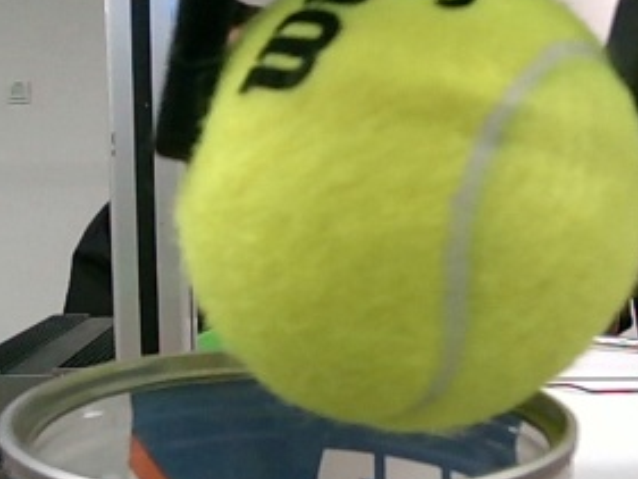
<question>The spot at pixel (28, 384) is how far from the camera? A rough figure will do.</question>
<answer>Approx. 60 centimeters</answer>
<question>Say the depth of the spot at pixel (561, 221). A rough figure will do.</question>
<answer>Approx. 10 centimeters</answer>
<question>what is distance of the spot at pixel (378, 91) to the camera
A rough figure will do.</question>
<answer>Approx. 10 centimeters</answer>
